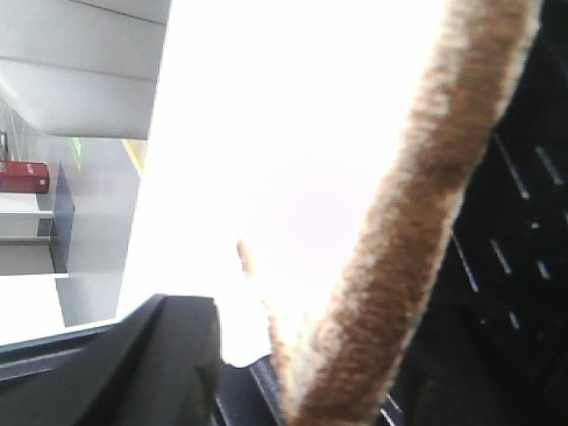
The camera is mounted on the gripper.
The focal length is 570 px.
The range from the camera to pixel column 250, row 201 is 6.0in.
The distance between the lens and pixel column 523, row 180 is 4.9in.
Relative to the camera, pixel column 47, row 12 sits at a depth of 44.3in.
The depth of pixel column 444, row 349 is 3.8in.
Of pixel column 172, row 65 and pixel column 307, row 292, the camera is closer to pixel column 307, row 292.
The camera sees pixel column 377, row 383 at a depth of 3.5in.
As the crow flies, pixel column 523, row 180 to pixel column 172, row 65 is 16.3in.
